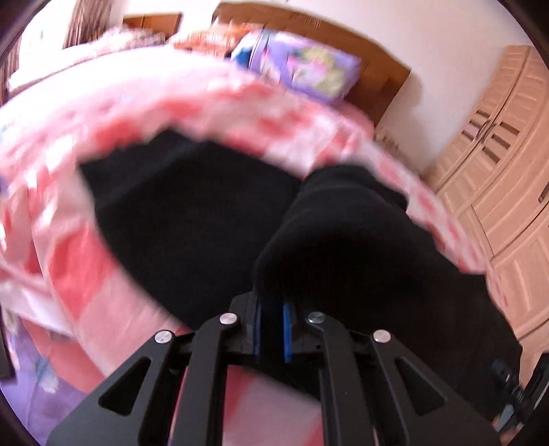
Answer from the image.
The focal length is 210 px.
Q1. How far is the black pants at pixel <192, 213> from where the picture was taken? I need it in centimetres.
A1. About 15.7 cm.

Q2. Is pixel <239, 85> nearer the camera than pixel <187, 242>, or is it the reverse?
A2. The nearer one is pixel <187, 242>.

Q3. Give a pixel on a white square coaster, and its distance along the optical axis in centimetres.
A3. I can't find the white square coaster in this picture.

